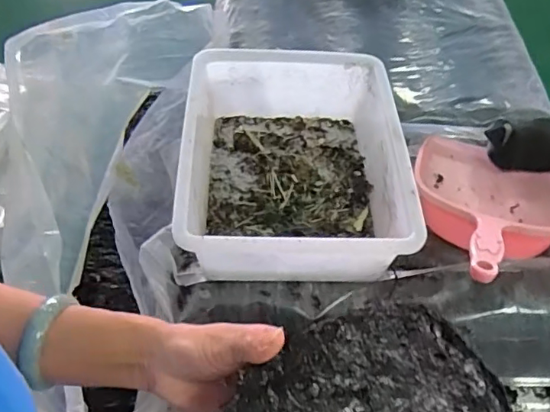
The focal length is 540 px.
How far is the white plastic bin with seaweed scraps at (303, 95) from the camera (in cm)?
73.2
